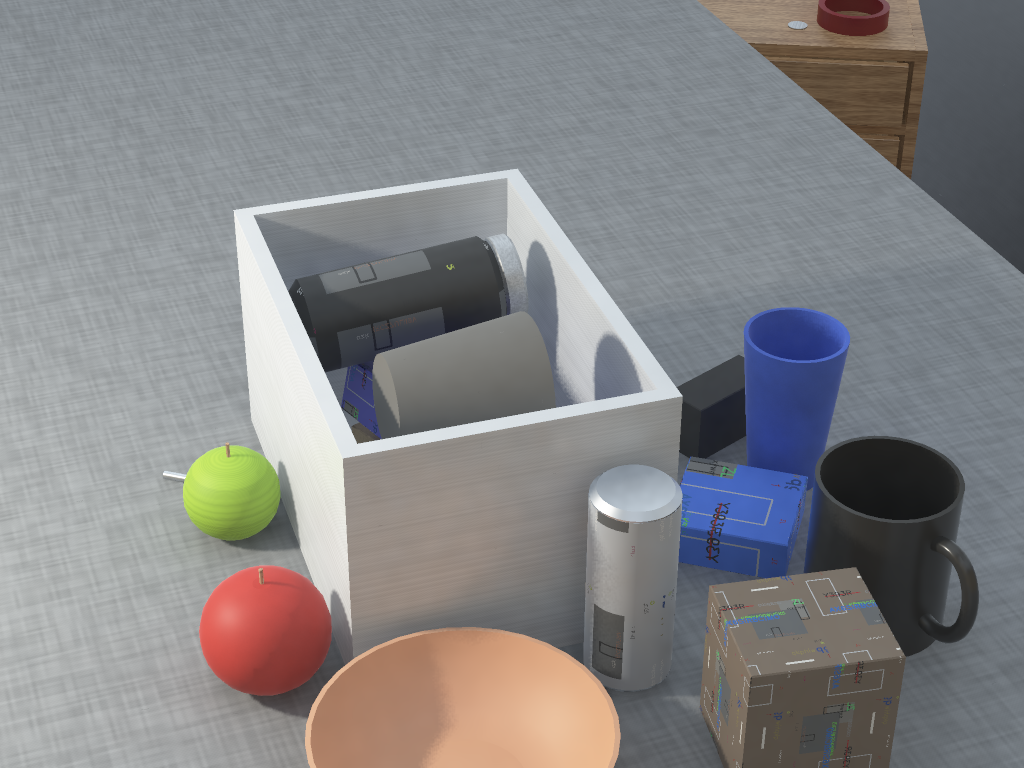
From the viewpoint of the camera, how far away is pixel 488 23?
198.4 centimetres

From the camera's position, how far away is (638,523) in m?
1.066

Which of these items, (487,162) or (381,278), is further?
(487,162)

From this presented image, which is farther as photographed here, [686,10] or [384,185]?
[686,10]

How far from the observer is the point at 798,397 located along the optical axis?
125.1 centimetres

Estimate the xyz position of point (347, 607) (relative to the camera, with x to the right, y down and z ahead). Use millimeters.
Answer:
(-95, 130, 1114)

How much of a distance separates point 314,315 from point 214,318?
0.294 m

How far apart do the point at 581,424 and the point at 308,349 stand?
6.84 inches

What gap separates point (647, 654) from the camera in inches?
44.12

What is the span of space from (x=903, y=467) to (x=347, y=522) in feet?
1.163

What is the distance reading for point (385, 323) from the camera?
1229 millimetres

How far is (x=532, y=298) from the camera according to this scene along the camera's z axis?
131.6 cm

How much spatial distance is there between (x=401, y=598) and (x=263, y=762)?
4.77 inches

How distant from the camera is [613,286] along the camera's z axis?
1.537 m

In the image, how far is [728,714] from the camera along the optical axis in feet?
3.493

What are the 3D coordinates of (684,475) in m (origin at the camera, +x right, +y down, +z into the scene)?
(0.114, 0.061, 1.272)

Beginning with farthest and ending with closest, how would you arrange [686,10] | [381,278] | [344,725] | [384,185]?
[686,10]
[384,185]
[381,278]
[344,725]
